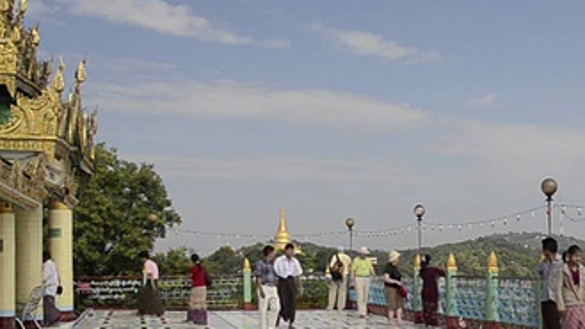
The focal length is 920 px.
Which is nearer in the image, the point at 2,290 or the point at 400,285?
the point at 2,290

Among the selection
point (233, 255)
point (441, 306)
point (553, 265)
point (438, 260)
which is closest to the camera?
point (553, 265)

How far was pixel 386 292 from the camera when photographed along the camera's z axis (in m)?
18.5

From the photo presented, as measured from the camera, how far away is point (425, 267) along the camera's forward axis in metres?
16.6

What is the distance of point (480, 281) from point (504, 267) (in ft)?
4.57

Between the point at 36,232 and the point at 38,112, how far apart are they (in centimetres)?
205

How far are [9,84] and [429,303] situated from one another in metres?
8.16

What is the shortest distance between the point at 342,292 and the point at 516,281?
31.7 feet

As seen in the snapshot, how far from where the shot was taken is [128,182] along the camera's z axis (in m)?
29.9

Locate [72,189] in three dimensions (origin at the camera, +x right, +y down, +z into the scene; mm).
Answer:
(-4280, 508, 18659)

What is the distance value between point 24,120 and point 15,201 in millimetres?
3363

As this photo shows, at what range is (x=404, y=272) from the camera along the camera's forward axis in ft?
62.2

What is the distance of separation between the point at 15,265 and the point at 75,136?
3403 mm

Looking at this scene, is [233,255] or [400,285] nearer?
[400,285]

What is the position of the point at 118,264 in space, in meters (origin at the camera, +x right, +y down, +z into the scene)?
(-5.32, 3.08, 28.98)

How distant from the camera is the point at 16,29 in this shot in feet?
55.4

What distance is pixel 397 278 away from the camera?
17980mm

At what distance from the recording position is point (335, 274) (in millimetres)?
22052

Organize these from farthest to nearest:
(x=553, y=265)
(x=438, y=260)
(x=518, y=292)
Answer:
(x=438, y=260), (x=518, y=292), (x=553, y=265)

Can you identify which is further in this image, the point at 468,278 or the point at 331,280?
the point at 331,280

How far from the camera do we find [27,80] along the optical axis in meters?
16.9

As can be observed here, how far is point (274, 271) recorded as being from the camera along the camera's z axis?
1446cm

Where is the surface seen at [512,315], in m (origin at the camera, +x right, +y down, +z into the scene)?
(3.24, 2.23, 13.22)
